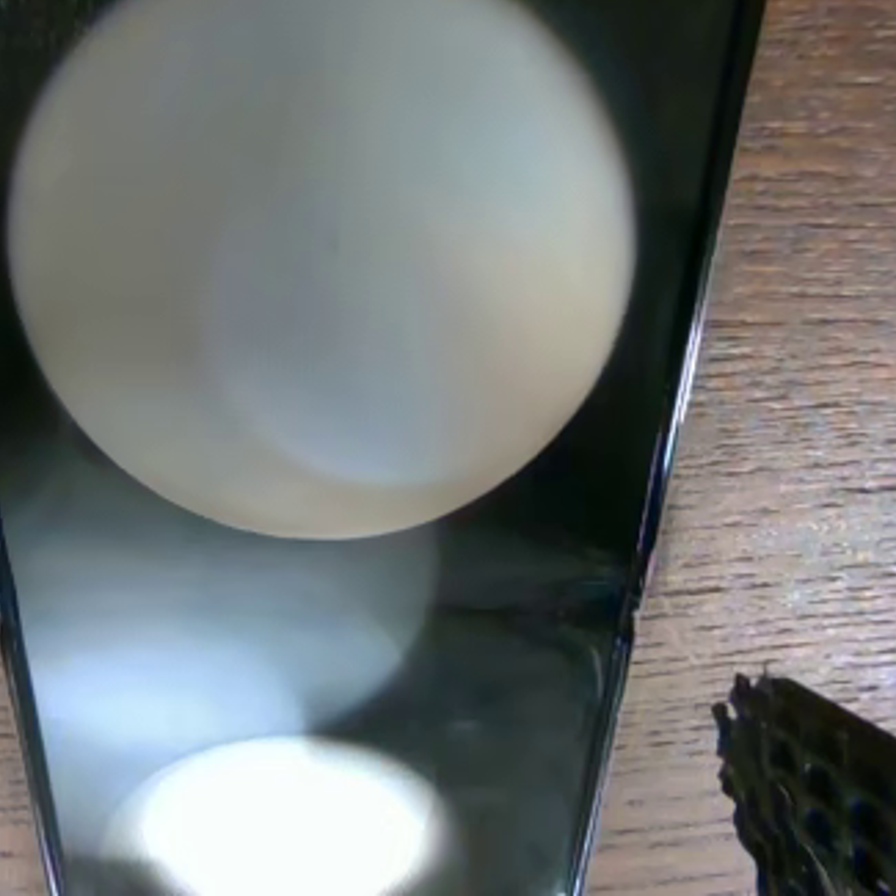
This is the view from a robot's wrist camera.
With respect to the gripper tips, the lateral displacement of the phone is 0.1 cm to the left.
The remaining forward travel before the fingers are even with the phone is 1.0 cm.
